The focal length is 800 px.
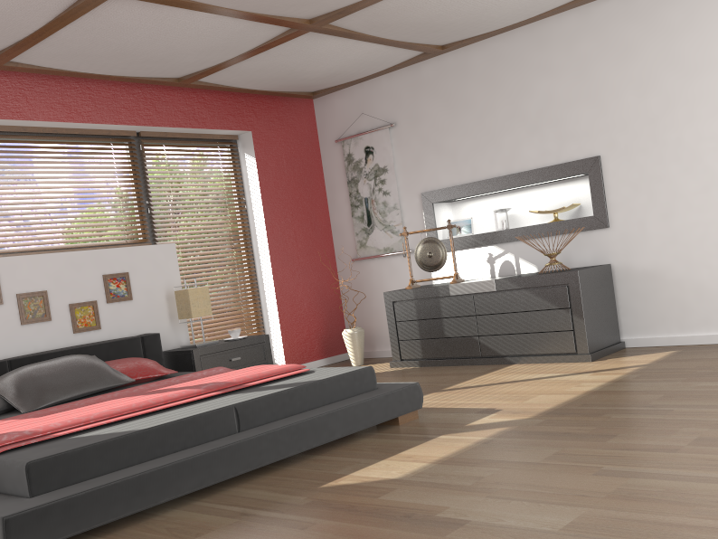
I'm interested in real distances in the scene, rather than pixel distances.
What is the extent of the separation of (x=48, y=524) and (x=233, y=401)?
104 centimetres

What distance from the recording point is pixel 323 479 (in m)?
3.17

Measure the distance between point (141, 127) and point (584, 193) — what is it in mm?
3371

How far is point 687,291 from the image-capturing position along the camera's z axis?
5.31 meters

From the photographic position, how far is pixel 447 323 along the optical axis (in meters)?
5.98

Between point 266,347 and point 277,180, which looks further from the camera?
point 277,180

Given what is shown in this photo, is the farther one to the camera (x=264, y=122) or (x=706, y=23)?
(x=264, y=122)

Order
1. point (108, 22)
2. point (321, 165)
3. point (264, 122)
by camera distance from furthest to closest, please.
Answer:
point (321, 165) > point (264, 122) > point (108, 22)

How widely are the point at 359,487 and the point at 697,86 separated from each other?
3.68m

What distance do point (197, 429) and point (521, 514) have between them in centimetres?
146

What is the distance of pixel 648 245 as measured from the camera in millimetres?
5467

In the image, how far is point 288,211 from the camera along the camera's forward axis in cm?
710

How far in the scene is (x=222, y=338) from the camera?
671cm

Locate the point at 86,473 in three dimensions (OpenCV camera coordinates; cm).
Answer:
(-100, 75, 293)

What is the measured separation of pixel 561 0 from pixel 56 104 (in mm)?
3469

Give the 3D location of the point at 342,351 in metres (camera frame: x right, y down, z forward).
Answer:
(-0.15, 0.76, 7.40)

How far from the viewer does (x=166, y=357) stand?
227 inches

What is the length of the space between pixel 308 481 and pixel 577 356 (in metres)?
2.67

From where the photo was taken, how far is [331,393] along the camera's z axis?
388 cm

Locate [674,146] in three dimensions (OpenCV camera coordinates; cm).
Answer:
(209, -81, 530)

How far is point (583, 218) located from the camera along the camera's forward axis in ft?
18.9

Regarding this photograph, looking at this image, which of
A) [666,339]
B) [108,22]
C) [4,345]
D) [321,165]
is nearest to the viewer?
[108,22]

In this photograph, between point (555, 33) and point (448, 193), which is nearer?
point (555, 33)
